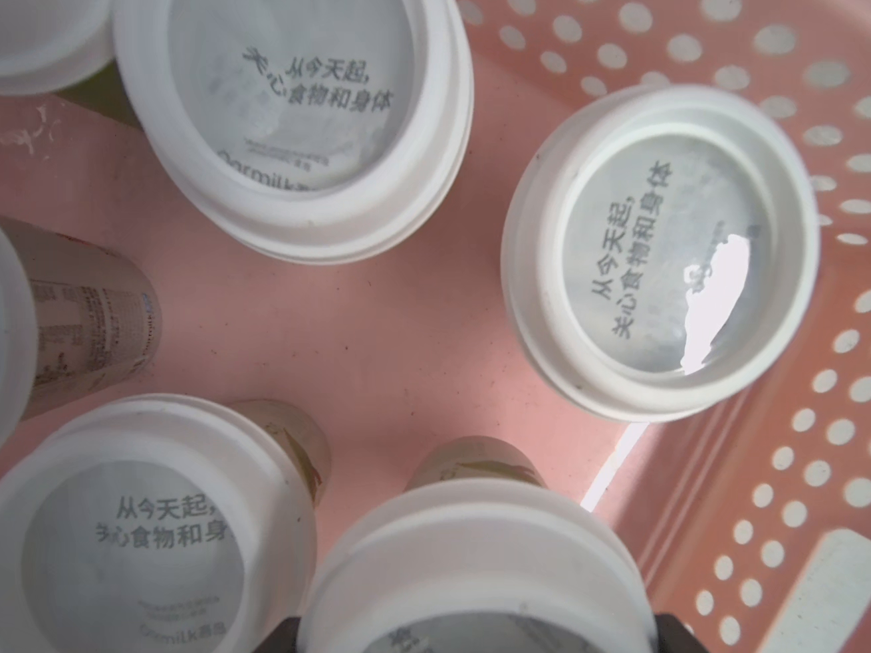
the white-lidded yogurt cup located at column 660, row 235 grasp width: 7.1 cm
the white-lidded yogurt cup located at column 660, row 235 depth (from camera): 10.5 cm
